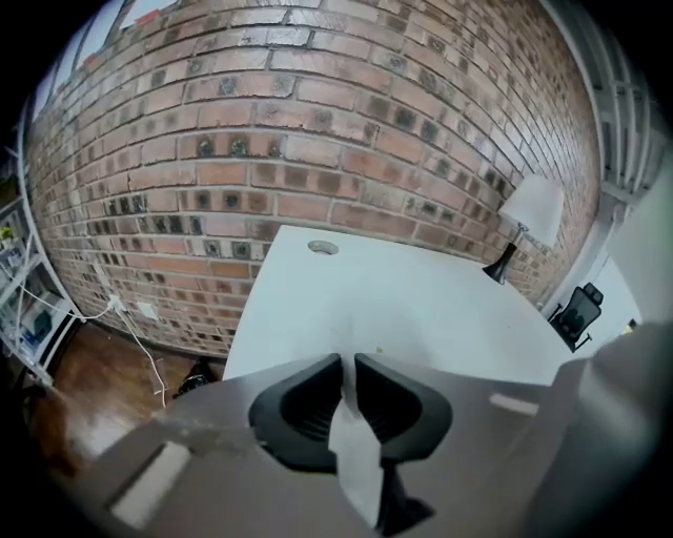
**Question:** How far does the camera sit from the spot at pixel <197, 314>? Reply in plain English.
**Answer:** The spot at pixel <197, 314> is at a depth of 46.4 cm.

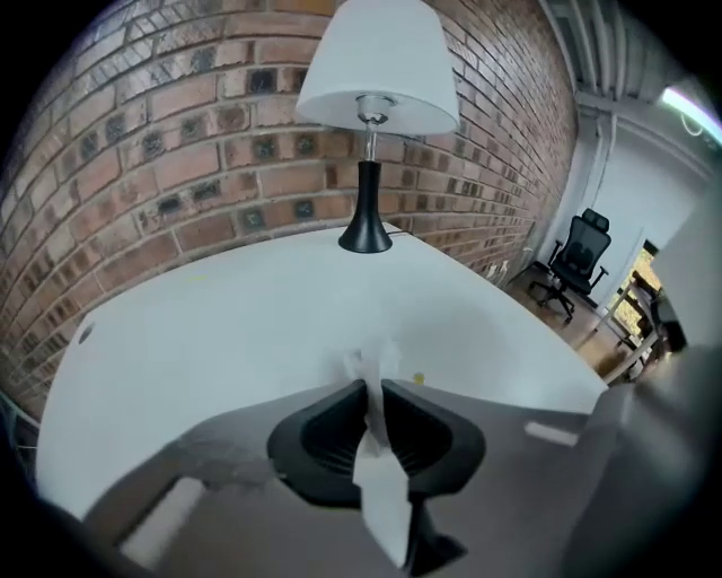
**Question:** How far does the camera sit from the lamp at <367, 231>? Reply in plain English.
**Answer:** The lamp at <367, 231> is at a depth of 26.7 cm.

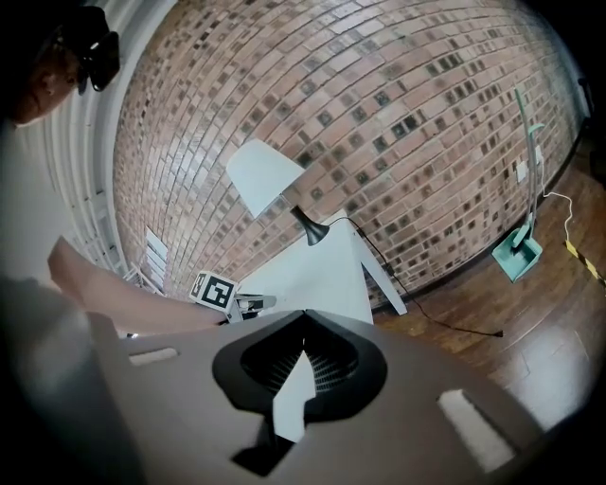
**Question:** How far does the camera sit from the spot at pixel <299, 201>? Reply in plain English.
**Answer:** The spot at pixel <299, 201> is at a depth of 55.5 cm.

